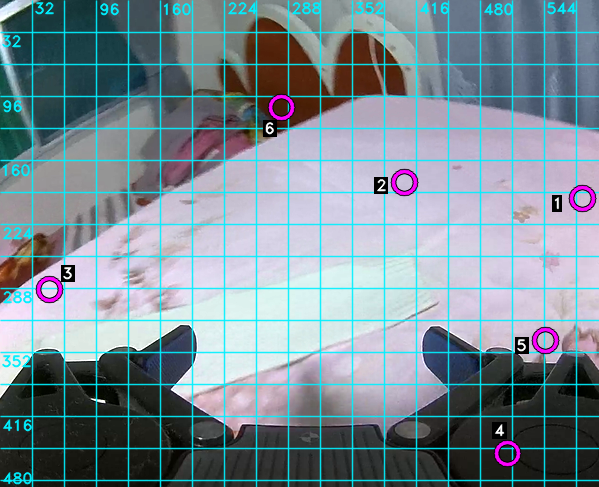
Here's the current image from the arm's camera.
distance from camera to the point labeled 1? 28.0 centimetres
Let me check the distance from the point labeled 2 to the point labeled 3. 55.9 centimetres
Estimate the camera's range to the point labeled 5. 18.8 centimetres
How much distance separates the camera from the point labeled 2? 41.1 centimetres
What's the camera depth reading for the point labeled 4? 4.4 centimetres
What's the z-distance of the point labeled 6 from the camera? 139.0 centimetres
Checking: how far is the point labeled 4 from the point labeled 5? 19.7 centimetres
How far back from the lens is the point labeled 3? 46.5 centimetres
